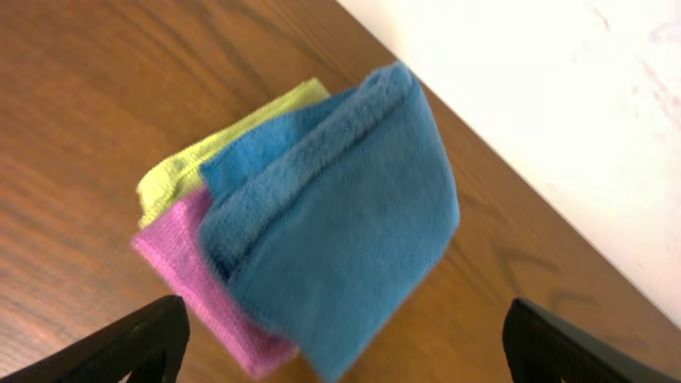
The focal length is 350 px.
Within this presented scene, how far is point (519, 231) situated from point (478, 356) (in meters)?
0.148

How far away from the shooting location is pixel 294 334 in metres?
0.163

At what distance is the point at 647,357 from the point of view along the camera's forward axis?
1.516 feet

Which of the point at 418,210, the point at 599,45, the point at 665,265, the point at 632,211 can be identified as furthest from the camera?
the point at 665,265

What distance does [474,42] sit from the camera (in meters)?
0.329

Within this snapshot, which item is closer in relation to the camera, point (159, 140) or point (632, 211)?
point (159, 140)

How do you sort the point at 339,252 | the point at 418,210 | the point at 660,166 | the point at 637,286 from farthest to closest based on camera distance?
1. the point at 637,286
2. the point at 660,166
3. the point at 418,210
4. the point at 339,252

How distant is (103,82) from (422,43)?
280 millimetres

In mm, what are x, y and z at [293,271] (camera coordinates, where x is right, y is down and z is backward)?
(-24, 37, -161)

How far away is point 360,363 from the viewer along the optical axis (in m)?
0.281

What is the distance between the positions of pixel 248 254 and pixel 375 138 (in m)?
0.086

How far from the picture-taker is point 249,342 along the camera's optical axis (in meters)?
0.178

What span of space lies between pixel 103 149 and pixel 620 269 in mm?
610

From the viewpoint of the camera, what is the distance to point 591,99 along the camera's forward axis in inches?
12.71

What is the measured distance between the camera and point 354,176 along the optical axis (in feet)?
0.578

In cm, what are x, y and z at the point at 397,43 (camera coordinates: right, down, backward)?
(5.6, -15.4, -35.6)

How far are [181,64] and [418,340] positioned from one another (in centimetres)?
30.1

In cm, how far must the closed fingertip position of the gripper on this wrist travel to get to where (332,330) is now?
8.5

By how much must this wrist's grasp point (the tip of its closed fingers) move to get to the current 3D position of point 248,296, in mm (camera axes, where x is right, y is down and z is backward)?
(-41, 12, -57)

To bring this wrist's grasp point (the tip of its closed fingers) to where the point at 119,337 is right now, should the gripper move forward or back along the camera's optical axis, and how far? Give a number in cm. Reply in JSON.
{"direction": "back", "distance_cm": 2.7}

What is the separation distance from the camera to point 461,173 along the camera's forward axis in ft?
1.213

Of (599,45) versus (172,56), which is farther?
(599,45)

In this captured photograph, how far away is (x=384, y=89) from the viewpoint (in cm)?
18.6

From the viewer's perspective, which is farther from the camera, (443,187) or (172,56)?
(172,56)

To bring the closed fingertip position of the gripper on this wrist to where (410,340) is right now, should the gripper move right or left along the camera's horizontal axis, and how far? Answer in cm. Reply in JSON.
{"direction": "right", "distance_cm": 6.0}

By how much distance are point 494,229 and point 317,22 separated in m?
0.279

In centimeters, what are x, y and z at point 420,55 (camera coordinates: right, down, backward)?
(8.0, -14.2, -35.8)
